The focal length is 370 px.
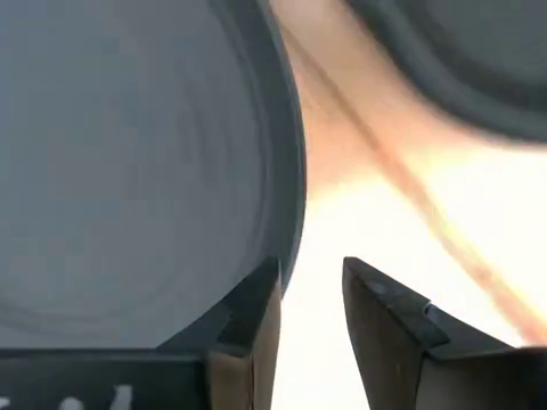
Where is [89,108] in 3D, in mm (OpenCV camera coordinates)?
(-75, -39, 151)

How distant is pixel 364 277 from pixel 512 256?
0.10 metres

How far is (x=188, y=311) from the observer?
0.17m

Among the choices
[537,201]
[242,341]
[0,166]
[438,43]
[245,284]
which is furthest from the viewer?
[0,166]

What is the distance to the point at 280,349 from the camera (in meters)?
0.18

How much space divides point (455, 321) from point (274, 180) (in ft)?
0.31

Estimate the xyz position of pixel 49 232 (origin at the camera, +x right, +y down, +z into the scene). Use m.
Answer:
(-0.103, 0.013, 0.171)

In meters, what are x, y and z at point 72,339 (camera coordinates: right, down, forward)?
(-0.102, 0.068, 0.187)

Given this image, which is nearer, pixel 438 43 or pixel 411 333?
pixel 411 333

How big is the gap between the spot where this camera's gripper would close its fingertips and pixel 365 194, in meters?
0.05

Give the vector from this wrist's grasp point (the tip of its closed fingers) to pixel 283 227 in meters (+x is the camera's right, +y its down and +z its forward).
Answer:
(-0.009, -0.010, 0.044)

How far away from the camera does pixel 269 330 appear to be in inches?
2.92

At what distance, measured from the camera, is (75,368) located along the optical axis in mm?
35

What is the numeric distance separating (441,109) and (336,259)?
0.07m

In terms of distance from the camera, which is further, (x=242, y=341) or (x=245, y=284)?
(x=245, y=284)

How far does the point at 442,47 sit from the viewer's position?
0.12 meters

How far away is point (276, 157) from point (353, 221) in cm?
4.3

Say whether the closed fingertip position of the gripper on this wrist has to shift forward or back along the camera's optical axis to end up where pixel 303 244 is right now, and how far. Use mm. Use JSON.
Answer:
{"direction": "forward", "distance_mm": 54}

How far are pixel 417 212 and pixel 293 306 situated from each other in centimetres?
7.2

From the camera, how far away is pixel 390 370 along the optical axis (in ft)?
0.24

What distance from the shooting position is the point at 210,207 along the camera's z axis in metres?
0.16

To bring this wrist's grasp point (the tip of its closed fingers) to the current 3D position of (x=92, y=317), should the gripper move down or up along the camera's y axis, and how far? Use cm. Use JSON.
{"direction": "down", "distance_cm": 3.6}

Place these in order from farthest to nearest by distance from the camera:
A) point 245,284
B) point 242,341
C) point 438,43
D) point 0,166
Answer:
point 0,166, point 438,43, point 245,284, point 242,341

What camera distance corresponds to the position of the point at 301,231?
15.4 centimetres

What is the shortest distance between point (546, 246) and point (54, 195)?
211 millimetres

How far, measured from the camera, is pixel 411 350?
0.207 feet

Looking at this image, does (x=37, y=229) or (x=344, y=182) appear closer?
(x=344, y=182)
